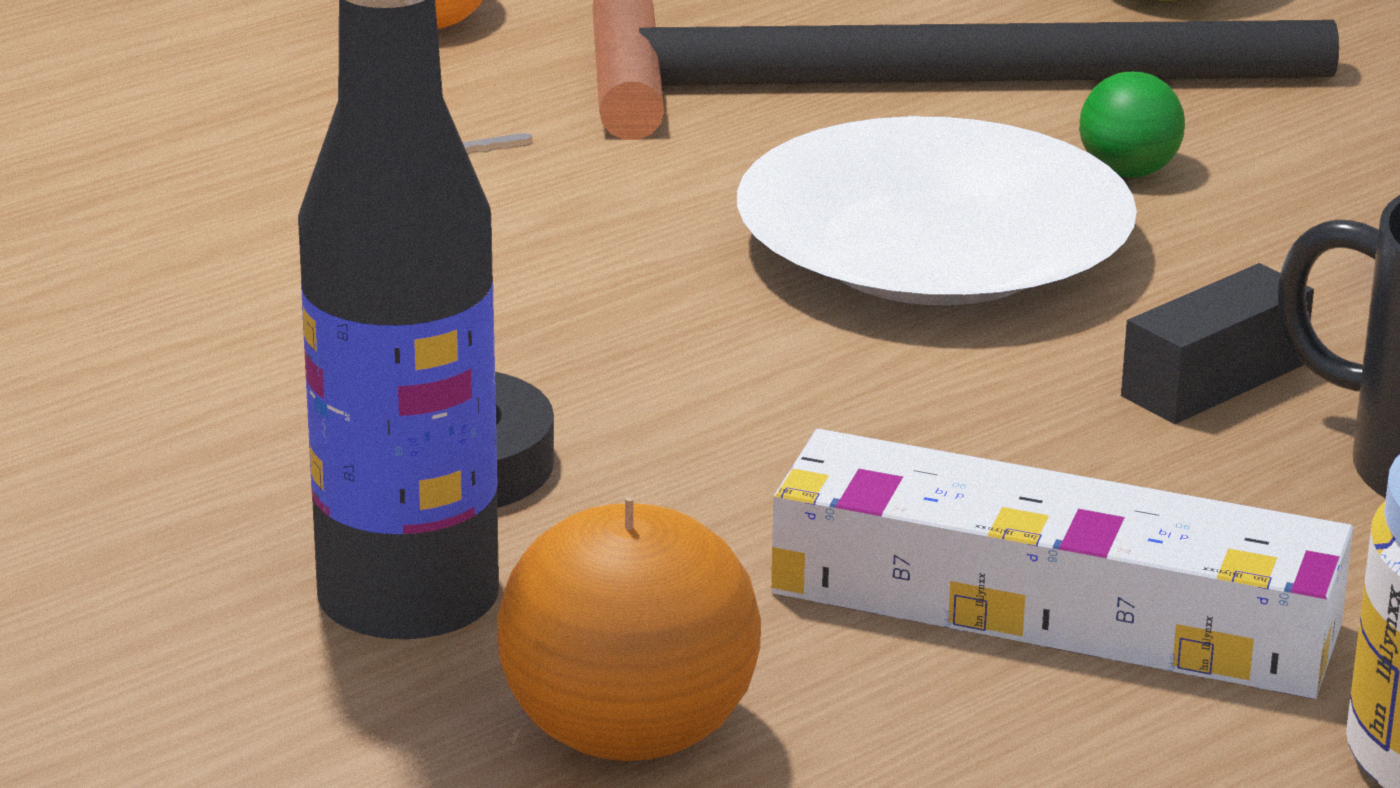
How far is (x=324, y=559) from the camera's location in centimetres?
114.1

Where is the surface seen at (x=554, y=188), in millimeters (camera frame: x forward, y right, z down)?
(1427, -59, -83)

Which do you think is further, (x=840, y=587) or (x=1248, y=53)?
(x=1248, y=53)

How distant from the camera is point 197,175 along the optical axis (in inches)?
56.47

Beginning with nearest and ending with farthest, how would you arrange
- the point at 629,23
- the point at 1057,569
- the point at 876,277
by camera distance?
the point at 1057,569
the point at 876,277
the point at 629,23

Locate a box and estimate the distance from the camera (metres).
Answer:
[1062,561], 1.122 metres

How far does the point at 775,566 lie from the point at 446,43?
1.527 feet

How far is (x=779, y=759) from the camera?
1.084 meters

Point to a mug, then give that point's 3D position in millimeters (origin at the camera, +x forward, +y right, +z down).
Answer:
(1381, 334), at (1204, 232, -20)

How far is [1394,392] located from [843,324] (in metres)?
0.223

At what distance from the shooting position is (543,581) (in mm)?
1053

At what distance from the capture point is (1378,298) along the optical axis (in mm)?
1204

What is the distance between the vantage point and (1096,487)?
115.2 cm

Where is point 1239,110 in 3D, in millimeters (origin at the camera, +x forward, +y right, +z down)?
(1500, 229, -120)

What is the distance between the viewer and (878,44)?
1.503 metres

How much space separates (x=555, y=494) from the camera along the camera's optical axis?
122.0 centimetres

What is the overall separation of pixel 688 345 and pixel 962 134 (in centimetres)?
18.5

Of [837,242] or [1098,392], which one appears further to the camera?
[837,242]

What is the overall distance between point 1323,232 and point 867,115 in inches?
12.00
